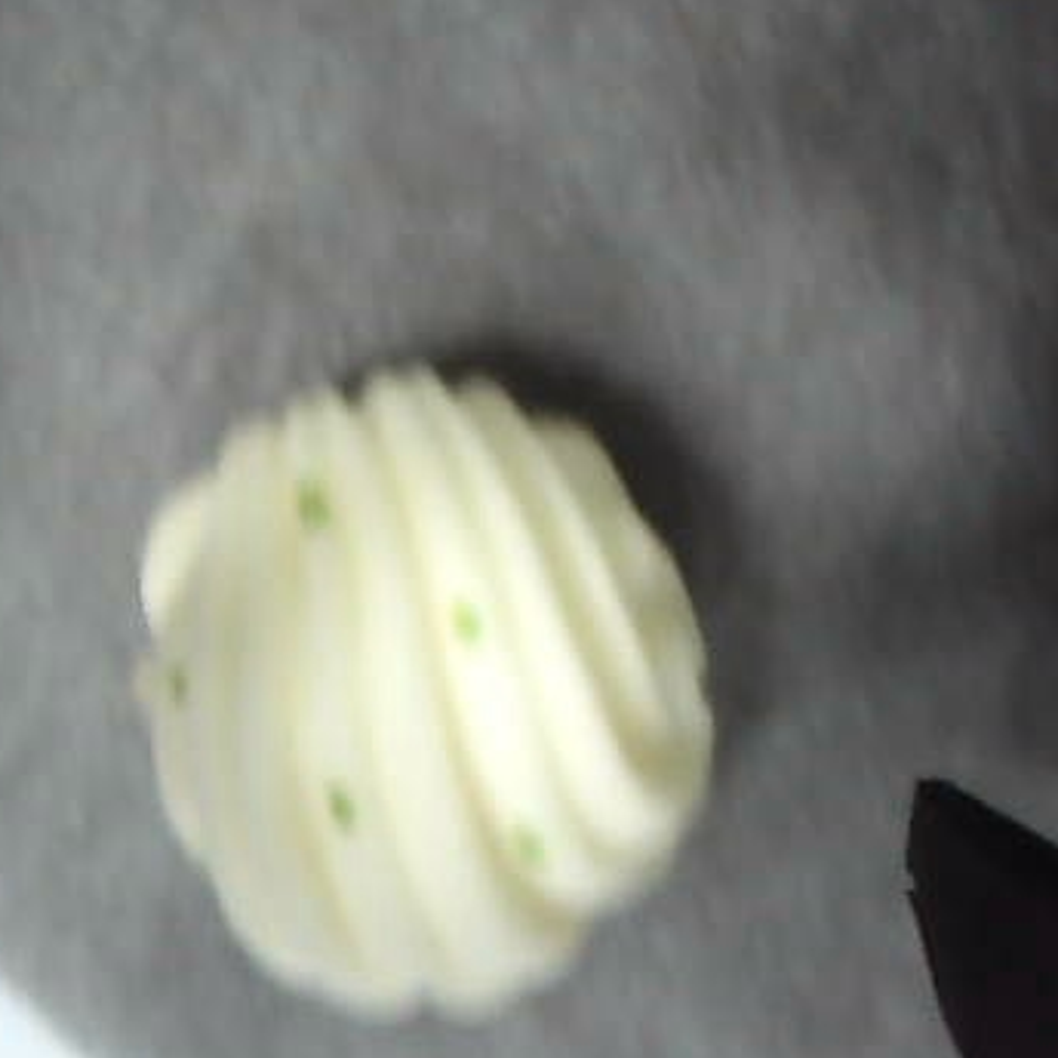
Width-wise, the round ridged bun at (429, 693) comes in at 5 centimetres.
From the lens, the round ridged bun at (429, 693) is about 12 centimetres away.
